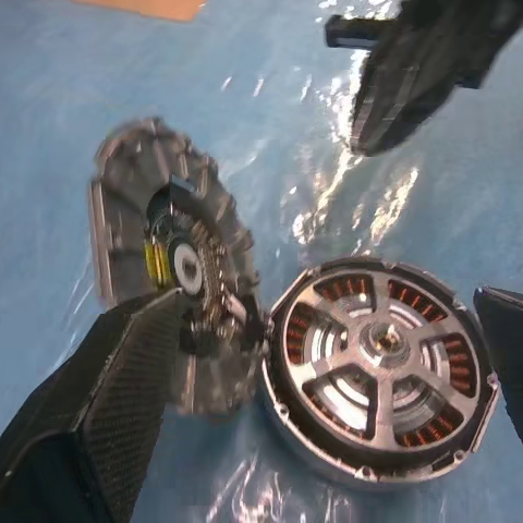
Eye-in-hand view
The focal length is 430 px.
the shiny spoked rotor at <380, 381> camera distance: 166mm
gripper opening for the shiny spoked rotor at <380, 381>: 87mm
